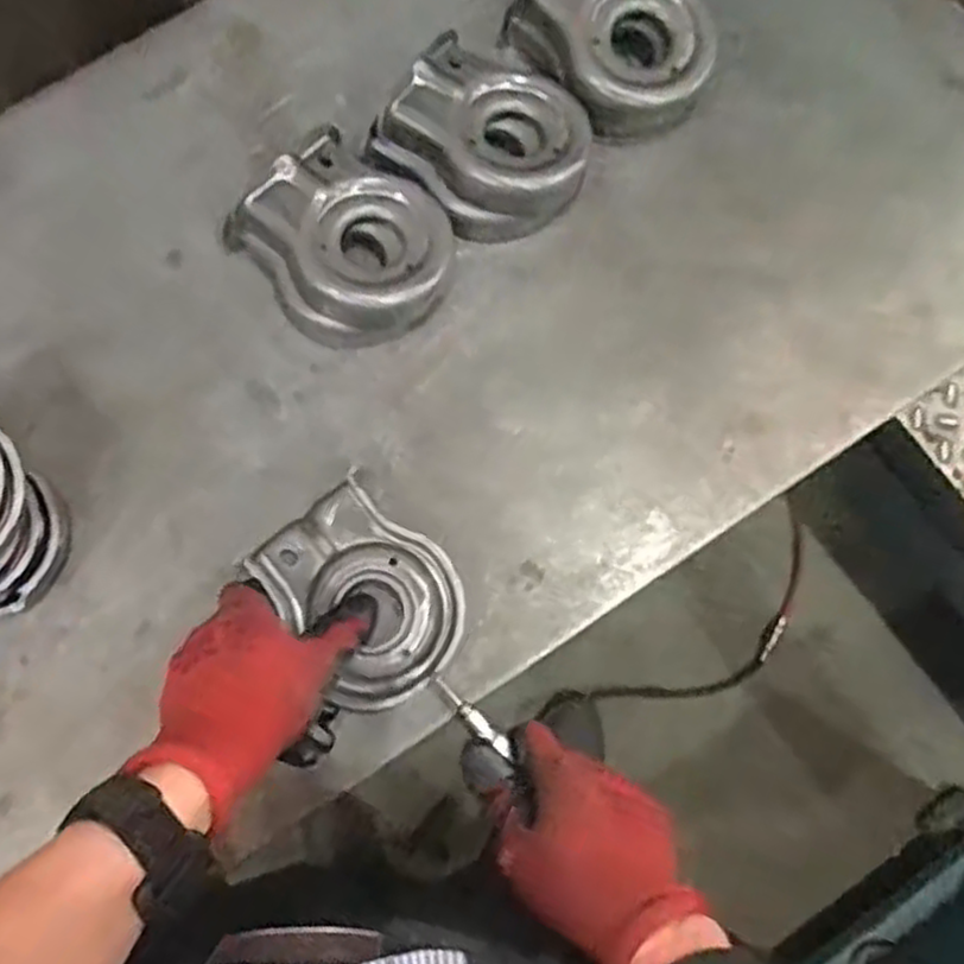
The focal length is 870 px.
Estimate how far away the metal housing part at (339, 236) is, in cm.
54.5
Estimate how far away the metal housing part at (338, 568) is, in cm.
49.9
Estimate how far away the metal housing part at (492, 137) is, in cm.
55.7
